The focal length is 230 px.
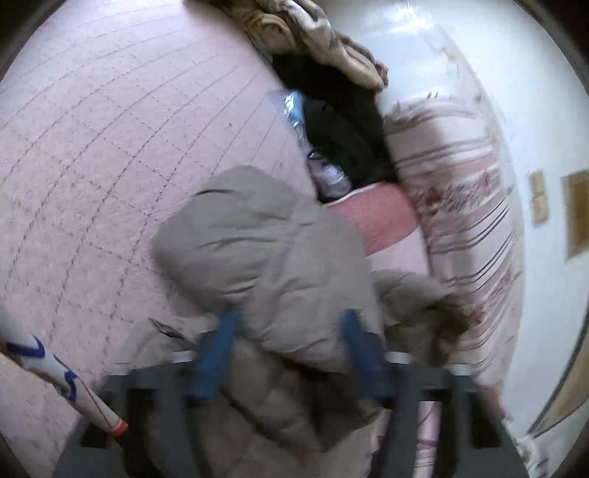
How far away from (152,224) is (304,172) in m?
0.295

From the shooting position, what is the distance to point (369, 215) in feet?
1.263

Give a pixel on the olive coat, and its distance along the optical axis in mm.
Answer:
[272, 257], 136 mm

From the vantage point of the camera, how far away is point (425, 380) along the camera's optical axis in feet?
0.203

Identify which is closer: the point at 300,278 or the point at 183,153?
the point at 300,278

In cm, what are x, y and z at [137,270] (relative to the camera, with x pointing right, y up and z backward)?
(-9.3, -1.0, -11.4)

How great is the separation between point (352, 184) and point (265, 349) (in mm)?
389

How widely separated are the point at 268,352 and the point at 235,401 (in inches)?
1.53

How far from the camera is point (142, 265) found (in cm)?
11.8

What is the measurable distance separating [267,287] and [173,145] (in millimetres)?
139

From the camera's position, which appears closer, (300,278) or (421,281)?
(300,278)

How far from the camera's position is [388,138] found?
0.403m

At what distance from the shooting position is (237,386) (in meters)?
0.112

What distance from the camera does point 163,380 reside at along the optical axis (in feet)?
0.204

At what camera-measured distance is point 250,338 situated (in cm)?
11.9

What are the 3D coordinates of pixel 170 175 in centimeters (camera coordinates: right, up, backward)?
(-9.2, 6.0, -14.9)

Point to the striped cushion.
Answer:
(464, 206)

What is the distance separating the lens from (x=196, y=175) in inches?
6.80

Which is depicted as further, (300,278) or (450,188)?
(450,188)
